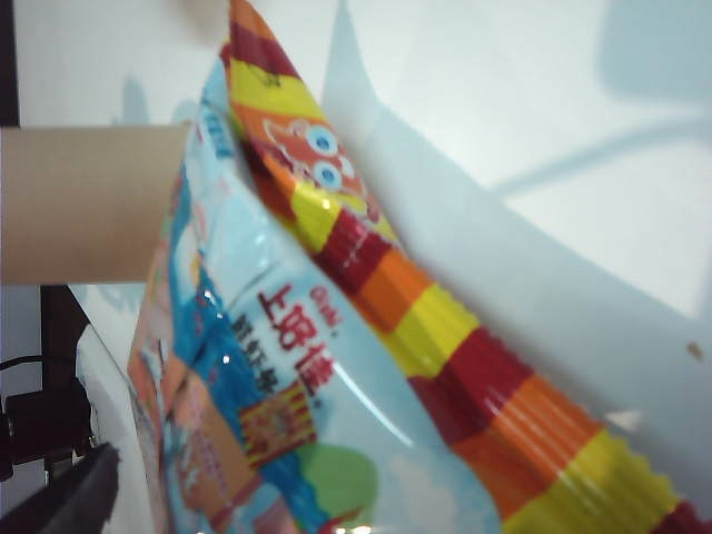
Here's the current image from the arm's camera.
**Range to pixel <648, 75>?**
0.09 m from the camera.

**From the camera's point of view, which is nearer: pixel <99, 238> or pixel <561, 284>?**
Pixel <561, 284> is the nearer one.

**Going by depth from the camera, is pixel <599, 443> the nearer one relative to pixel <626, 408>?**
Yes.

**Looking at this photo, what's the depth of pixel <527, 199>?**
Roughly 0.12 m from the viewpoint.

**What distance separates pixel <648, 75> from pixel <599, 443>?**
Just about 0.07 m.

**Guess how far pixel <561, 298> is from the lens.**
It's roughly 0.11 m from the lens.

